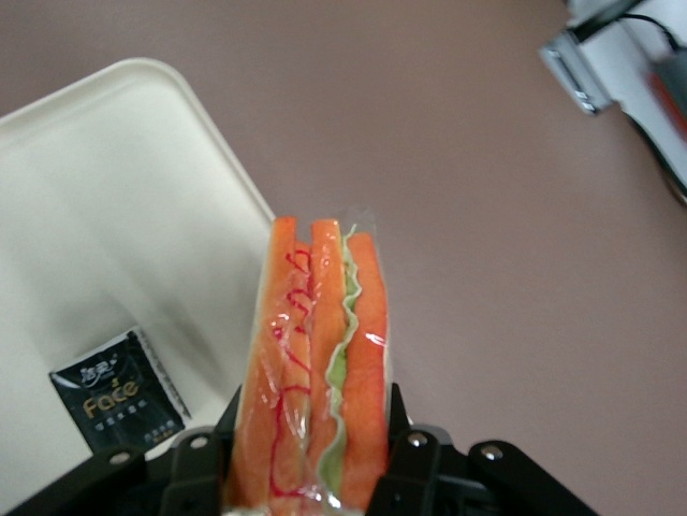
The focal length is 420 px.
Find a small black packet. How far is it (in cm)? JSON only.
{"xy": [118, 392], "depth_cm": 25.3}
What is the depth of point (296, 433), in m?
0.119
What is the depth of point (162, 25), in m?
0.307
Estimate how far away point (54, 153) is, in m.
0.284
